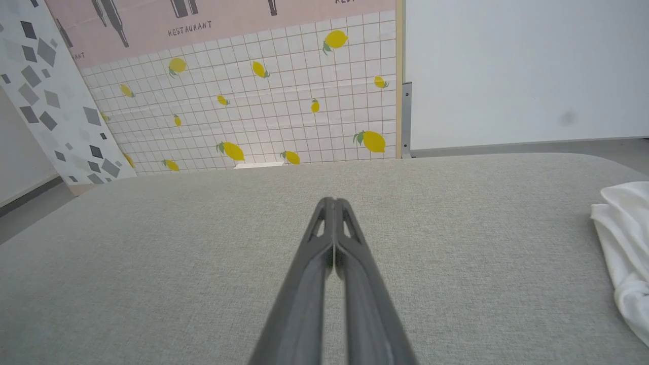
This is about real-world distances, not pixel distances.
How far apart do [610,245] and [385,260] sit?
203 millimetres

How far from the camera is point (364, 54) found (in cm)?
79.2

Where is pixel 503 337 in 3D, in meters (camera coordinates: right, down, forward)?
(0.128, 0.113, 0.178)

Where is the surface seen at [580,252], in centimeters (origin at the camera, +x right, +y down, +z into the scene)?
(23.9, 6.6, 22.8)

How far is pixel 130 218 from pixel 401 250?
408mm

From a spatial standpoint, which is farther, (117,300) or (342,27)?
(342,27)

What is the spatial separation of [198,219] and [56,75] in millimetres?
1259

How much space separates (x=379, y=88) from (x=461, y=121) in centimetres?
42.3

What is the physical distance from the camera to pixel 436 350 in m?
0.178

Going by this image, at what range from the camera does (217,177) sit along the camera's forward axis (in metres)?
0.476

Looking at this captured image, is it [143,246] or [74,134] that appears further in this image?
[74,134]

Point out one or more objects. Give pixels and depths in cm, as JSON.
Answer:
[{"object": "pink poster", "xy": [228, 21], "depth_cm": 80.4}]

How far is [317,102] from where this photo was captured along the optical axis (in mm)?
893

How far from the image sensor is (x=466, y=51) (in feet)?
2.936

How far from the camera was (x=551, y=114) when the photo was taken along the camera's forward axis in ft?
3.127

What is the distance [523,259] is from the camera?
0.229 m

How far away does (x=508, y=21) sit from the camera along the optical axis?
2.721 ft

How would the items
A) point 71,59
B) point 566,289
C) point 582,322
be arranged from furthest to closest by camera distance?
point 71,59 > point 566,289 > point 582,322
